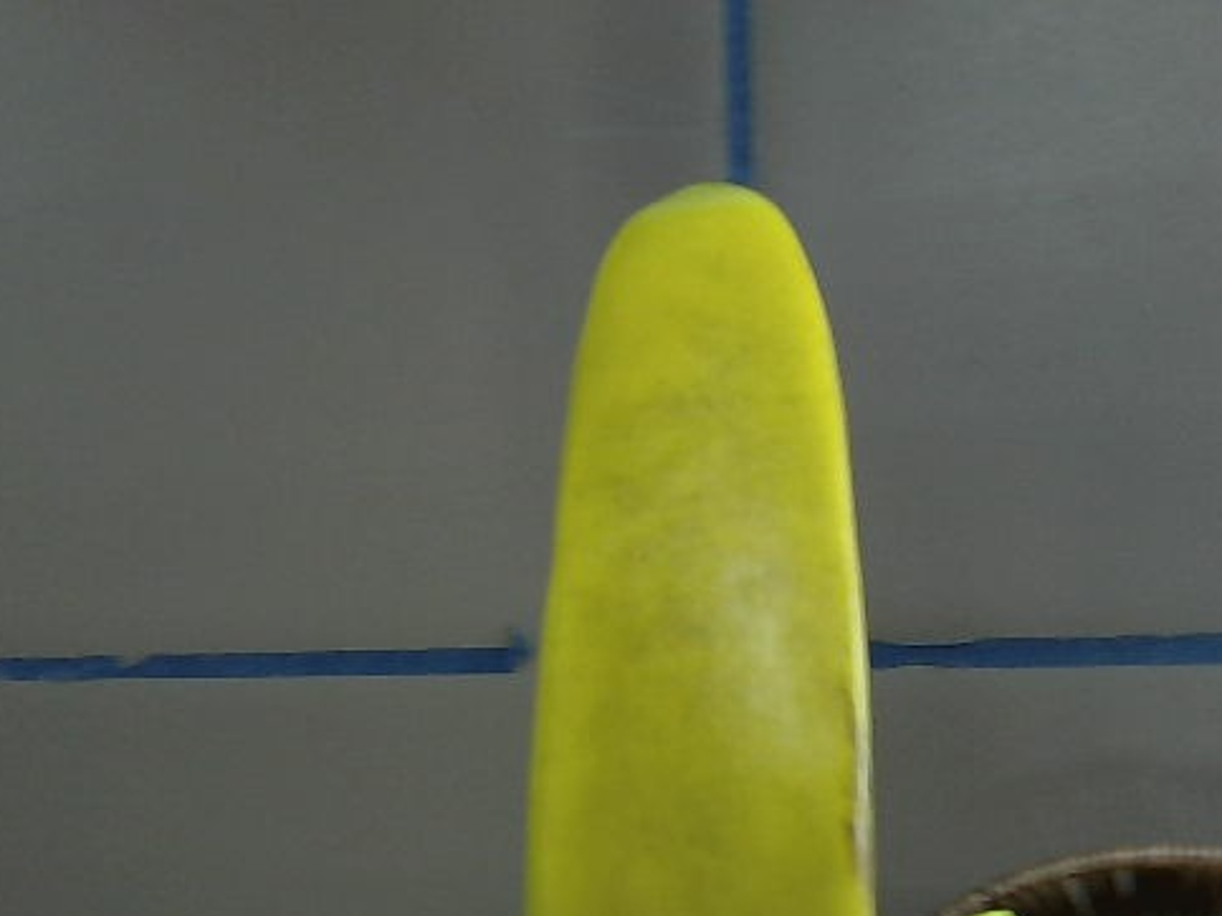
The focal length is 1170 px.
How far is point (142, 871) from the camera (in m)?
0.488
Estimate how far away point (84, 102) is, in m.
0.526
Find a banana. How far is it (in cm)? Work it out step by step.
Position in the image: (699, 803)
Edge pixels: (537, 699), (866, 699)
Span in the image = 866 - 537 = 329 px
True span ~ 3.7 cm
Depth = focal length * true span / span in the image = 1170 * 3.7 / 329 = 13.2 cm
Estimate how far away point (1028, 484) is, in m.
0.399
